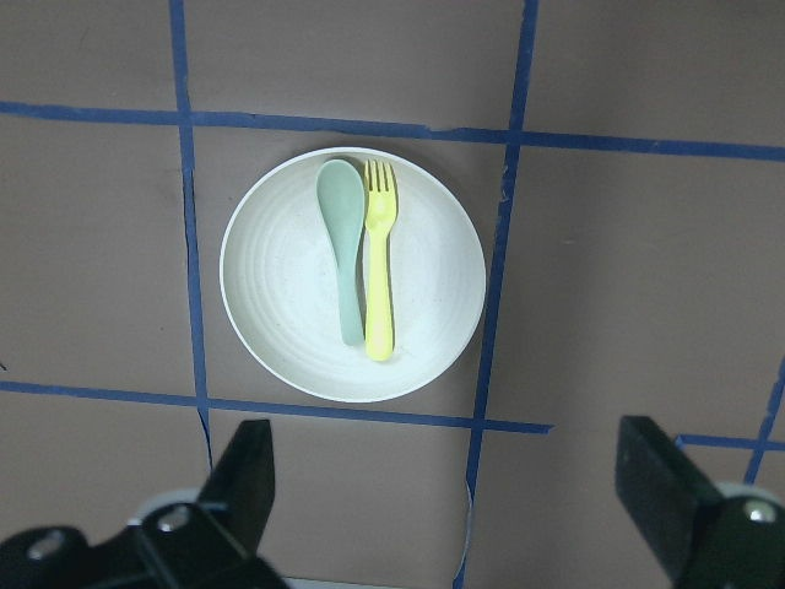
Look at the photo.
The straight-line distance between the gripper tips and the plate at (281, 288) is 0.323 meters.
